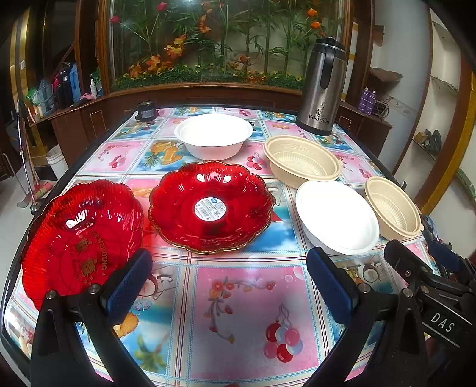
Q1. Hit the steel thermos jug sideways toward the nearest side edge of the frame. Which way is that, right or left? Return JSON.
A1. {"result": "right"}

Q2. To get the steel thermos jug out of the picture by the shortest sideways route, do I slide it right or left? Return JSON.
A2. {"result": "right"}

